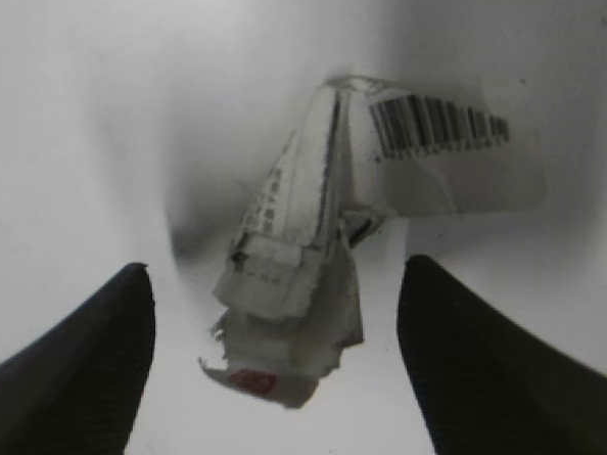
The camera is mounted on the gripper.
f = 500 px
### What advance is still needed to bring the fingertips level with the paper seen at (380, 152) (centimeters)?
1.5 cm.

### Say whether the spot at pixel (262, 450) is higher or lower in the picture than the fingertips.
Lower.

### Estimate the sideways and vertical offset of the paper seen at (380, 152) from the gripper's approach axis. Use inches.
1.0 in to the right, 1.2 in up.

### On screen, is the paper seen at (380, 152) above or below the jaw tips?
Above.

